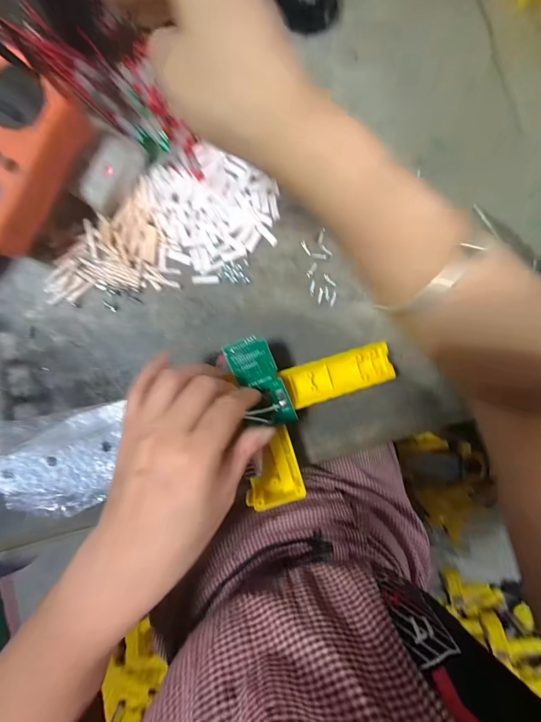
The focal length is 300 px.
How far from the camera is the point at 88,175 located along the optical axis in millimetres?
240

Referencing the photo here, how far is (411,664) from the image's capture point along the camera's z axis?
17.2cm

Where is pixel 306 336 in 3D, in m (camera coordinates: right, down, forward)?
(0.033, -0.022, 0.275)

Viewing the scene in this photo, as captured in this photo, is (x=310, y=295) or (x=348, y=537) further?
(x=348, y=537)

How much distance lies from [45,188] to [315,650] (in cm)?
36.9

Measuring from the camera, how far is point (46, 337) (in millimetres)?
263

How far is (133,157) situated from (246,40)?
0.156 meters

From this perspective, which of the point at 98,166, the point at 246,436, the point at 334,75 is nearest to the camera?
the point at 246,436

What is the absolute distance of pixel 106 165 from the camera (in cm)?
24.4

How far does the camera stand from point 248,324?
0.273m

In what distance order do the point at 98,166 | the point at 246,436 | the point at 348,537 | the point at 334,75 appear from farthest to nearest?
the point at 348,537, the point at 334,75, the point at 98,166, the point at 246,436

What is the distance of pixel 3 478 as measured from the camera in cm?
24.1

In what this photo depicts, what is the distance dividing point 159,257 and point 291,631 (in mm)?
304

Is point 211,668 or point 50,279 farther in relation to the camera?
point 50,279

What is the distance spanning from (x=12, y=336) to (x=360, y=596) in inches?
13.83

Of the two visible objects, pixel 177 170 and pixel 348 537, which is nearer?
pixel 177 170

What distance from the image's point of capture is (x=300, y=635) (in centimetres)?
19.9

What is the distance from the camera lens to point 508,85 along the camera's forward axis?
29.8 cm

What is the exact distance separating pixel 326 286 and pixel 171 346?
150 millimetres

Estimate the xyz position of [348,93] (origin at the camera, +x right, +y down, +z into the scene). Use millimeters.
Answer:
(73, -251, 281)

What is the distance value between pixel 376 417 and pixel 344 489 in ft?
0.661

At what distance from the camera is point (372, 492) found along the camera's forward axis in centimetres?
43.4

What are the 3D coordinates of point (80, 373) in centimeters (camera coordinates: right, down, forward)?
(-16.7, 1.1, 26.3)
